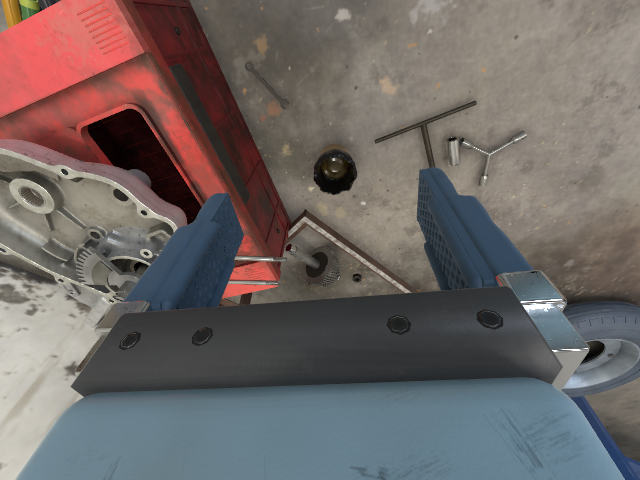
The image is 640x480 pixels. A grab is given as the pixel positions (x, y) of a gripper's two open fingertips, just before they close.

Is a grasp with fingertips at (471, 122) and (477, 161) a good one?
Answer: No

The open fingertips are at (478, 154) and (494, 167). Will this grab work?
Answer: No

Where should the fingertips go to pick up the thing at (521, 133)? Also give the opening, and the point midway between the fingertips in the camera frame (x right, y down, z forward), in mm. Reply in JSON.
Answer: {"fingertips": [[452, 169], [475, 133]], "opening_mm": 74, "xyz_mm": [274, -168, 556]}

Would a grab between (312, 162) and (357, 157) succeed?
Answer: Yes

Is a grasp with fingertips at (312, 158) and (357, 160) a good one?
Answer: Yes

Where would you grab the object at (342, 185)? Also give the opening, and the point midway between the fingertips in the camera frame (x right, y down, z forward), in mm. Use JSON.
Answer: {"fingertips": [[311, 161], [357, 159]], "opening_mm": 90, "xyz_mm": [29, -156, 570]}

